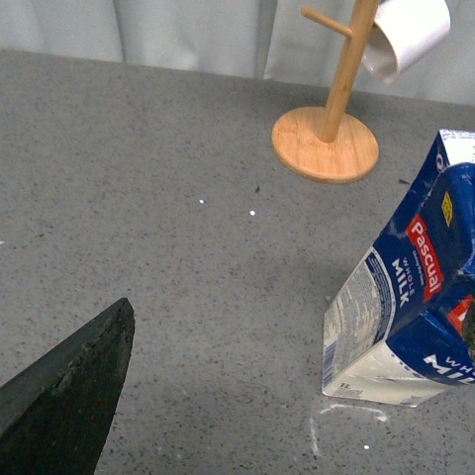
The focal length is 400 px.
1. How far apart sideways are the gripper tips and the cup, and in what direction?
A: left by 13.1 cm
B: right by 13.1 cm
B: right by 13.1 cm
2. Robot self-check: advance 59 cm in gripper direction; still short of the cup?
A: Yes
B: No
B: No
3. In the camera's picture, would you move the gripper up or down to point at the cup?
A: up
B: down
A: up
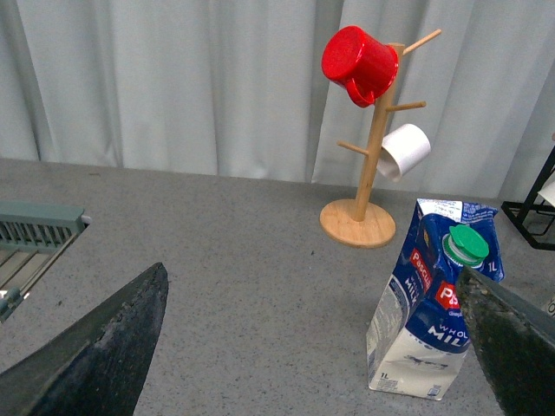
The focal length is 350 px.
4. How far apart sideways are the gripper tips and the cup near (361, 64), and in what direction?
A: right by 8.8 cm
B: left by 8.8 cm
A: right by 8.8 cm
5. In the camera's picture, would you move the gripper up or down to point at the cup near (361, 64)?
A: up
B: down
A: up
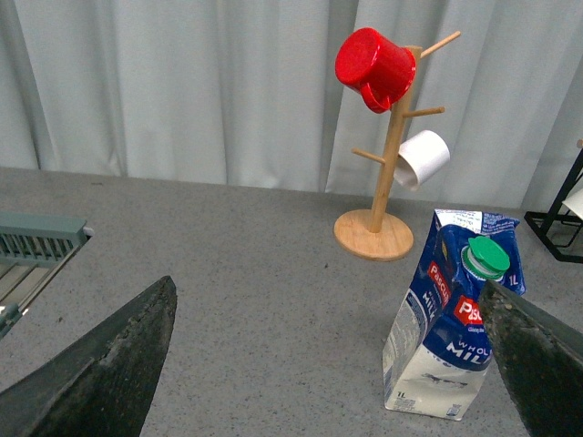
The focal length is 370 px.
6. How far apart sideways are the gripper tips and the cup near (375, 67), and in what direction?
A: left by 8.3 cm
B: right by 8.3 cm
B: right by 8.3 cm
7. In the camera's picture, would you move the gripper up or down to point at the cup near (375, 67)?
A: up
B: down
A: up
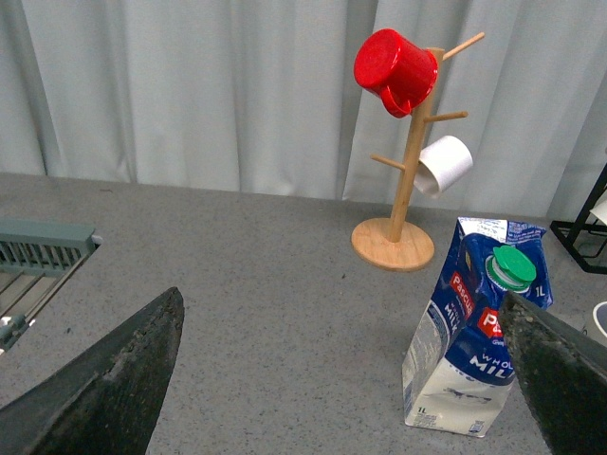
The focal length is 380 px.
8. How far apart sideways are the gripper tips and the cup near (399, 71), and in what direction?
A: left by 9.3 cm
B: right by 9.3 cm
B: right by 9.3 cm
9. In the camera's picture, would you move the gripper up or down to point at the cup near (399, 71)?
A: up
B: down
A: up
